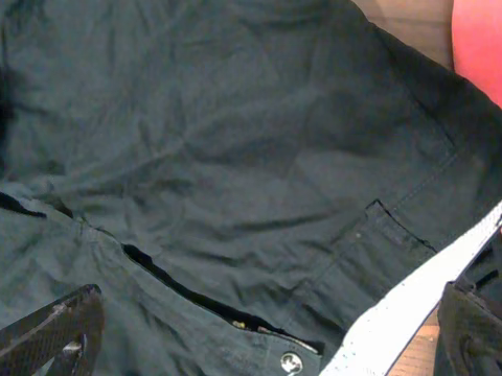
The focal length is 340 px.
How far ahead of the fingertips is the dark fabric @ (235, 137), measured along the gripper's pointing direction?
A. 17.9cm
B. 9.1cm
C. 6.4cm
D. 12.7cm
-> A
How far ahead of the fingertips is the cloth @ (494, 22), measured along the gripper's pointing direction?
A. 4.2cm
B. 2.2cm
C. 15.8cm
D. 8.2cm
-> C
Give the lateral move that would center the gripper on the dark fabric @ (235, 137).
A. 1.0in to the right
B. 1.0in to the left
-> B
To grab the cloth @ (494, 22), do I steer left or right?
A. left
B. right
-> B
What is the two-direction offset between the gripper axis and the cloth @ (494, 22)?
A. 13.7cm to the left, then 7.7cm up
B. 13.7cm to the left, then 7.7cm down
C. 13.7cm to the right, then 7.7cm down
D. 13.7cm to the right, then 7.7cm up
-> D
